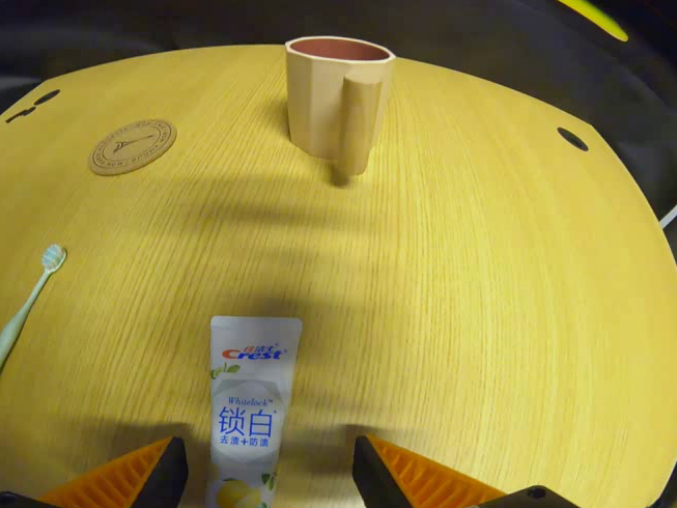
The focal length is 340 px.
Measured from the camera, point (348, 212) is 0.234 meters away.
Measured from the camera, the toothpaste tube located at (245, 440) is 0.124 meters away.
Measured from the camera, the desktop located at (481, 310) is 0.201 meters away.
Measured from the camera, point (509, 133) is 0.350 meters away.
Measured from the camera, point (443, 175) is 0.273 meters away.
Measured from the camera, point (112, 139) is 0.273 meters away.
